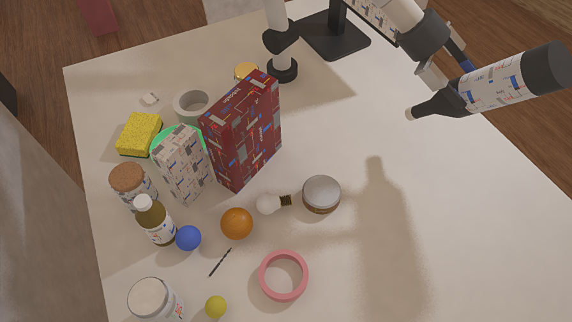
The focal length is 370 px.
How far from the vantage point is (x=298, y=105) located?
99.6cm

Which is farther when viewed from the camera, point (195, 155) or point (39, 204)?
point (39, 204)

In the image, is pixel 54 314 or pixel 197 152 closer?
pixel 197 152

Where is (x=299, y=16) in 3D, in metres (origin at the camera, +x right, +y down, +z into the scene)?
(0.043, -0.470, 1.223)

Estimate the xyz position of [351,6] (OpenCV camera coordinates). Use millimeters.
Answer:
(175, -413, 1004)

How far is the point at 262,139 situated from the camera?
81.2 centimetres

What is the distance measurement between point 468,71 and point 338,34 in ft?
1.698

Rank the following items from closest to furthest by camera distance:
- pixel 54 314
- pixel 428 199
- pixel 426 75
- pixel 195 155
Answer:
1. pixel 426 75
2. pixel 195 155
3. pixel 428 199
4. pixel 54 314

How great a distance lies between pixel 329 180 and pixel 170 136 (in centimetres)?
34.4

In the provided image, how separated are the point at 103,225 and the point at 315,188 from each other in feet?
1.522

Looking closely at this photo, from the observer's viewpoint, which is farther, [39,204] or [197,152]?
[39,204]

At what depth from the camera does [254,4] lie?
221.0 cm

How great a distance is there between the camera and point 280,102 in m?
1.004

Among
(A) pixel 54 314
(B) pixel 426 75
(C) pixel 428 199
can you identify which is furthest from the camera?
(A) pixel 54 314

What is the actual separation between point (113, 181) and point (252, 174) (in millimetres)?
289

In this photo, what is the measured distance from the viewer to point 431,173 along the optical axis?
86.4 centimetres

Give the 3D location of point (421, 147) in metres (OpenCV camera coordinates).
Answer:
(0.329, -0.033, 0.908)

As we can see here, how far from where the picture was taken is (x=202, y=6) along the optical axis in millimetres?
2649

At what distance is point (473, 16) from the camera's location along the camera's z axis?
2506 mm

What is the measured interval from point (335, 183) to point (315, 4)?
28.58 inches

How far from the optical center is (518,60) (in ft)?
1.939

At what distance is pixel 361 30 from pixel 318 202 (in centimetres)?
65.1

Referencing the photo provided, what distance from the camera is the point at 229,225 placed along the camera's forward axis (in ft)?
2.420
